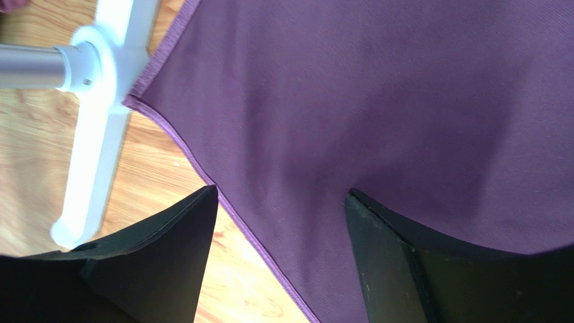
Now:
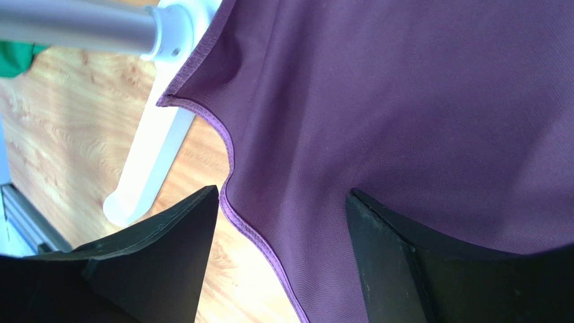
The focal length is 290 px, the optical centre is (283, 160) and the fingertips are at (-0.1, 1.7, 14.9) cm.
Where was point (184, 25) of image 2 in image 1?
[92, 58]
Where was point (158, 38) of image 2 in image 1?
[68, 72]
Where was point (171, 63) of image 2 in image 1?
[87, 91]
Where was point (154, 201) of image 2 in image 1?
[102, 220]
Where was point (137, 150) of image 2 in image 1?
[75, 173]
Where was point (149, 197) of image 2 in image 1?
[96, 216]
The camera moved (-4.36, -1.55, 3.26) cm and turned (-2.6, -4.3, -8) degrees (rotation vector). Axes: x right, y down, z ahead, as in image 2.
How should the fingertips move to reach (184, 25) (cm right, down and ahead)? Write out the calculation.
In image 1: (92, 58)
Lens distortion: small
Without the rotation = (92, 58) rotated by (2.6, 4.3, 8) degrees = (135, 24)
Disparity in x = 135 − 184 = -49 px
Pixels from centre = 135 − 283 = -148 px
Depth = (focal length × move right − pixels from centre × move ahead) ÷ disparity = (290 × (-4.36) − (-148) × 3.26) ÷ (-49) = (-1264.4 − (-482.48)) ÷ (-49) = -781.92 ÷ (-49) = 16.0 cm
Right of the camera = (x − centre x) × depth ÷ focal length = (184 − 283) × 16.0 ÷ 290 = -5.5 cm
Down from the camera = (y − centre y) × depth ÷ focal length = (25 − 160) × 16.0 ÷ 290 = -7.4 cm
Offset = (right, down, depth) − fingertips = (-5.5, -7.4, 16.0) − (-0.1, 1.7, 14.9) = (-5.4, -9.1, 1.1) cm
Between the fingers? no
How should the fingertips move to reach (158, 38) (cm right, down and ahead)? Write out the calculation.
In image 1: (68, 72)
Lens distortion: small
Without the rotation = (68, 72) rotated by (2.6, 4.3, 8) degrees = (111, 35)
Disparity in x = 111 − 158 = -47 px
Pixels from centre = 111 − 283 = -172 px
Depth = (focal length × move right − pixels from centre × move ahead) ÷ disparity = (290 × (-4.36) − (-172) × 3.26) ÷ (-47) = (-1264.4 − (-560.72)) ÷ (-47) = -703.68 ÷ (-47) = 15.0 cm
Right of the camera = (x − centre x) × depth ÷ focal length = (158 − 283) × 15.0 ÷ 290 = -6.5 cm
Down from the camera = (y − centre y) × depth ÷ focal length = (38 − 160) × 15.0 ÷ 290 = -6.3 cm
Offset = (right, down, depth) − fingertips = (-6.5, -6.3, 15.0) − (-0.1, 1.7, 14.9) = (-6.4, -8.0, 0.1) cm
Between the fingers? no
